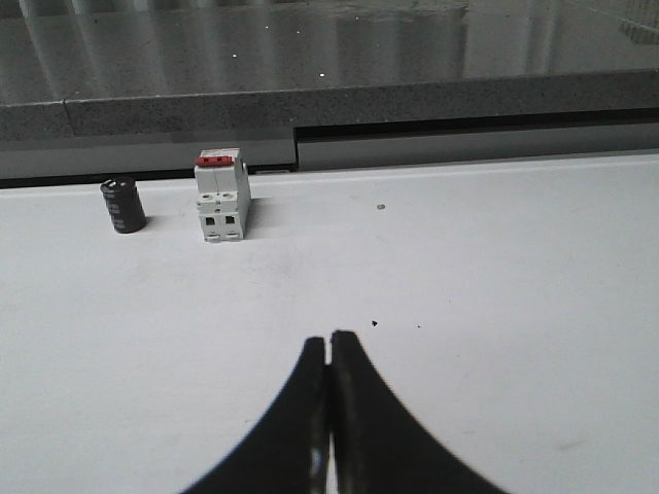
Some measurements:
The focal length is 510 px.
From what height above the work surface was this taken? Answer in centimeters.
24.6 cm
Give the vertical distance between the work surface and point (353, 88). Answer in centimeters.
9.4 cm
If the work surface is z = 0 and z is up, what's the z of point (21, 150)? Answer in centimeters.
3.9 cm
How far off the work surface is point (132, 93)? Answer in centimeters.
9.5 cm
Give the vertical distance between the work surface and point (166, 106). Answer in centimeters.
8.5 cm
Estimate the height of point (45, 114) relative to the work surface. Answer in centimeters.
8.2 cm
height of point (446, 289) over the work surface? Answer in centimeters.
0.0 cm
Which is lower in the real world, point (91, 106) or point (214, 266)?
Point (214, 266)
